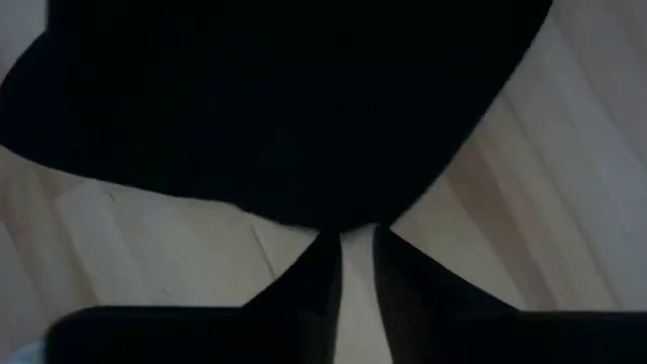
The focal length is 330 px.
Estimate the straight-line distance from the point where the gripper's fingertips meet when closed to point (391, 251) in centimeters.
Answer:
2.5

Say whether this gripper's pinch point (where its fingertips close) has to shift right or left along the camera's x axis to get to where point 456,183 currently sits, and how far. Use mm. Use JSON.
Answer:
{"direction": "right", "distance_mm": 62}

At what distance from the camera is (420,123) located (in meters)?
0.18

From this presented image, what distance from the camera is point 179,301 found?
0.723ft

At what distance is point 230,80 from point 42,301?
222mm

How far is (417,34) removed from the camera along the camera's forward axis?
0.588 feet

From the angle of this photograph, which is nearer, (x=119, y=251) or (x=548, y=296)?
(x=548, y=296)

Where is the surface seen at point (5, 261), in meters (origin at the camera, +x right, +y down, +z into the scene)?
(-0.246, 0.060, 0.251)

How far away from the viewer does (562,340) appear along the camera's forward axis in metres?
0.04

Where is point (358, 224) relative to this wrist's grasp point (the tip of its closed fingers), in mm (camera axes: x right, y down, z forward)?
(9, 5, 83)

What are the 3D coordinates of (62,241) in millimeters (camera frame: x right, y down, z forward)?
(-193, 42, 239)

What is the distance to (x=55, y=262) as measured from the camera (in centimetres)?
24.1

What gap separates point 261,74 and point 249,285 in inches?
5.19

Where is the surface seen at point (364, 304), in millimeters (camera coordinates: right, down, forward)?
(24, 72, 195)

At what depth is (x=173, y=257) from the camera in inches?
8.66

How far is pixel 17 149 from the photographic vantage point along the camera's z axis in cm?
23.7

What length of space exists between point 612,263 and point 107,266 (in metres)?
0.31

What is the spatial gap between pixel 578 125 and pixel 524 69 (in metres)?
0.04

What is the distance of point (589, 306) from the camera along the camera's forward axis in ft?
0.56

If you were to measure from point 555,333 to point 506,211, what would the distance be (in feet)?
0.52

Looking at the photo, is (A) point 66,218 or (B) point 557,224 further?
(A) point 66,218

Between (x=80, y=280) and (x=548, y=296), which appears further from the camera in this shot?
(x=80, y=280)

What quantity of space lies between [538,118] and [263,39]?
0.523 ft

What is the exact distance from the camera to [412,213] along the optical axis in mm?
186

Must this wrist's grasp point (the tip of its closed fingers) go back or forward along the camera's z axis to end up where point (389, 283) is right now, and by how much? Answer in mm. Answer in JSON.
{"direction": "back", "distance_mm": 25}
